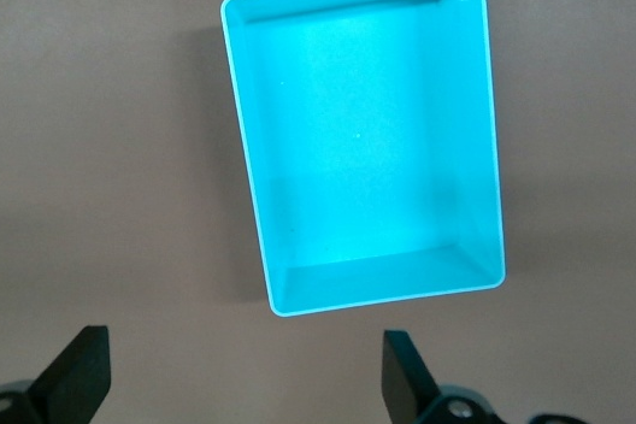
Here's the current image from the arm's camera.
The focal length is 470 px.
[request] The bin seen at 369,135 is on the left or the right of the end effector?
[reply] Right.
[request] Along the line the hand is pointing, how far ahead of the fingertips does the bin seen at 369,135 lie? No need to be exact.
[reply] 15 inches.
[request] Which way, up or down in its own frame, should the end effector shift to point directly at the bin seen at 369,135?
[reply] Up.
